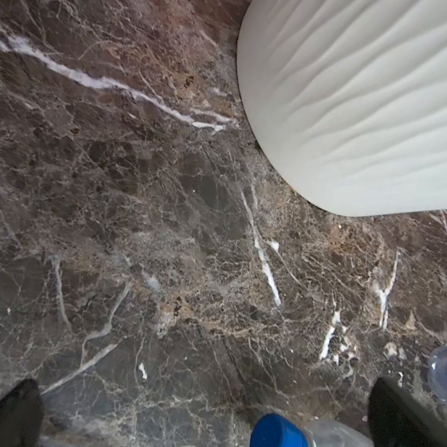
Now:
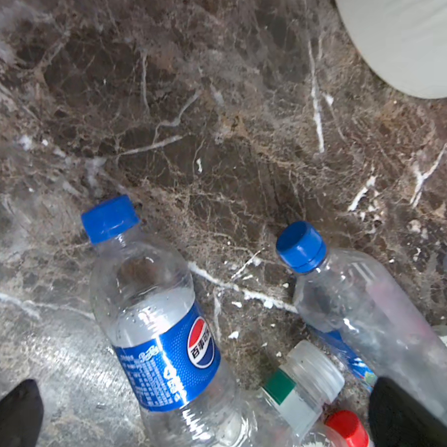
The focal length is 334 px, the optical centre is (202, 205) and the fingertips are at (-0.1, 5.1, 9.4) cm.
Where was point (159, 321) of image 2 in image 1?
out of view
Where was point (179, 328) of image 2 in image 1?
out of view
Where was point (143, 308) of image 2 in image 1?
out of view
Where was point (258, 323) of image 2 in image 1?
out of view
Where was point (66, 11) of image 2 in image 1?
out of view
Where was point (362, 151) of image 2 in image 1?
[320, 288]
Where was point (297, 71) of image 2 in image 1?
[235, 226]
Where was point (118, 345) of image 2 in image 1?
out of view
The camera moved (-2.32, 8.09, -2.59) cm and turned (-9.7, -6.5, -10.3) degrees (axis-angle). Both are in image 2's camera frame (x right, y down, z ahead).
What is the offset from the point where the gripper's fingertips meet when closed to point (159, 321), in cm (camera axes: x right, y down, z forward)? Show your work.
Same point in image 1: out of view, so can't triangulate
Estimated depth ≈ 18.2 cm
Right of the camera ≈ -2.3 cm
Down from the camera ≈ 5.9 cm
From the fingertips = (right, down, depth) − fingertips = (-2.3, 5.9, 18.2) − (-0.1, 5.1, 9.4) = (-2.2, 0.8, 8.8) cm
Would the fingertips close on that exact spot? no
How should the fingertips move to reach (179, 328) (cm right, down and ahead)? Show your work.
Same point in image 1: out of view, so can't triangulate
Estimated depth ≈ 18.7 cm
Right of the camera ≈ -1.3 cm
Down from the camera ≈ 6.4 cm
From the fingertips = (right, down, depth) − fingertips = (-1.3, 6.4, 18.7) − (-0.1, 5.1, 9.4) = (-1.2, 1.3, 9.3) cm
Would the fingertips close on that exact spot? no
